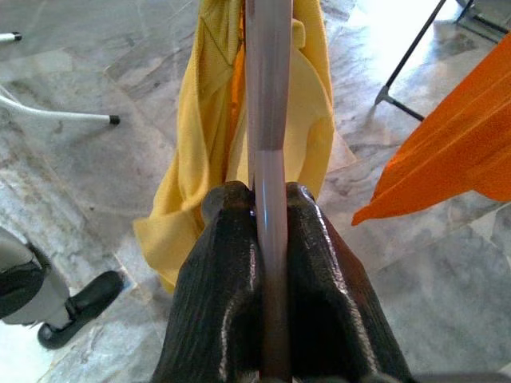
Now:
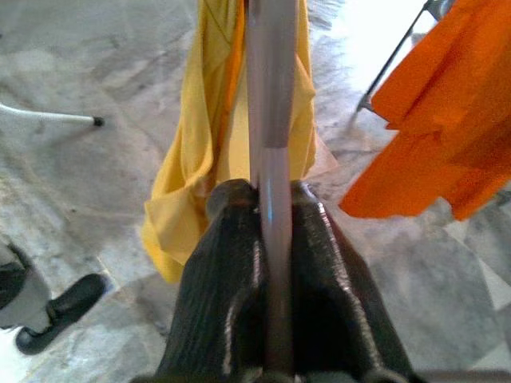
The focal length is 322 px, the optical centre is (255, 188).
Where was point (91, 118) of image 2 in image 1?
[107, 116]
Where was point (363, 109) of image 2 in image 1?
[382, 102]
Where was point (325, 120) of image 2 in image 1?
[342, 113]
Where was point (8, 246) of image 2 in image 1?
[26, 246]
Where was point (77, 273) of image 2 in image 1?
[95, 270]
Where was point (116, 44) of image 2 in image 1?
[131, 42]
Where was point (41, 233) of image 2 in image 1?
[61, 231]
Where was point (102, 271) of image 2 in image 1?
[120, 268]
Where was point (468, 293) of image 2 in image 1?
[496, 293]
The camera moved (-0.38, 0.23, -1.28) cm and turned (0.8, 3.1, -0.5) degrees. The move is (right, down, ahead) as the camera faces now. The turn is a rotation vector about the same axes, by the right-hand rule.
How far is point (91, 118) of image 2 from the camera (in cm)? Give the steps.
Same point in image 1: (107, 116)
Lens distortion: small
Corrected for the turn = (107, 116) rotated by (-0.8, -3.1, 0.5) degrees = (86, 117)
Shift in x = 86 - 91 = -5 px, too small to triangulate
Depth by eye: about 92.8 cm
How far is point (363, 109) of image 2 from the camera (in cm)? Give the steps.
Same point in image 1: (382, 102)
Lens distortion: small
Corrected for the turn = (382, 102) rotated by (-0.8, -3.1, 0.5) degrees = (363, 109)
Shift in x = 363 - 363 = 0 px, too small to triangulate
Depth by eye: about 116.4 cm
